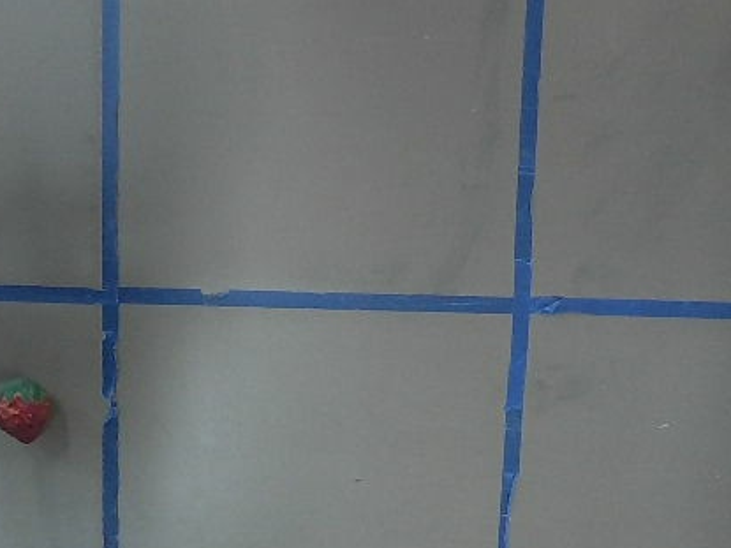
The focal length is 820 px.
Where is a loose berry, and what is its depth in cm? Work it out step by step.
Position in the image: (25, 409)
Edges: (5, 433), (38, 383)
Size in pixels = sqrt((38 - 5)^2 + (433 - 383)^2) = 60 px
Actual size ≈ 3.4 cm
Depth = focal length * actual size / size in pixels = 820 * 3.4 / 60 = 46.5 cm
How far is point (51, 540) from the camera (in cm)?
50.4
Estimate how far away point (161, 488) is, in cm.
49.8
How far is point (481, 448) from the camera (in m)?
0.49
